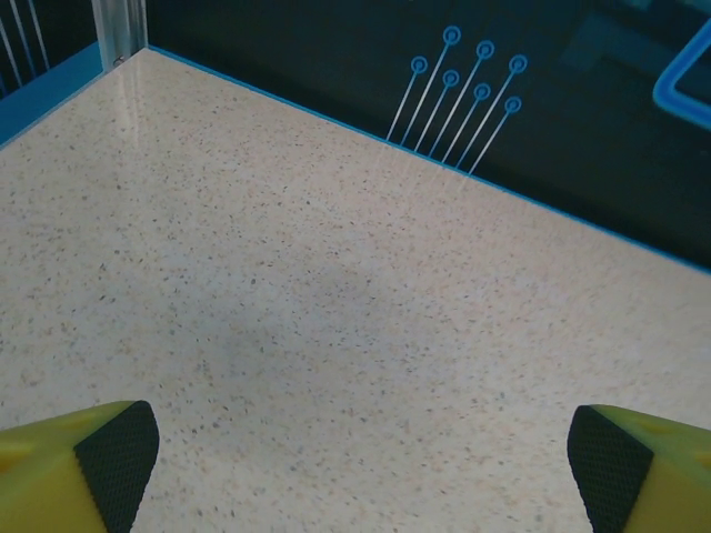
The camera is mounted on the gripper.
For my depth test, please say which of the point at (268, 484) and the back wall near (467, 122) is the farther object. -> the back wall near (467, 122)
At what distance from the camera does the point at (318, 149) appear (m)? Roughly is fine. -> 0.46 m
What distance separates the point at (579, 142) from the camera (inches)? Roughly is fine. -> 19 in
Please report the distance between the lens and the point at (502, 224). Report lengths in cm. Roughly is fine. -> 47 cm
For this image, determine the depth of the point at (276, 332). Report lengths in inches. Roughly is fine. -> 12 in
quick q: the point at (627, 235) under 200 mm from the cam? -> no
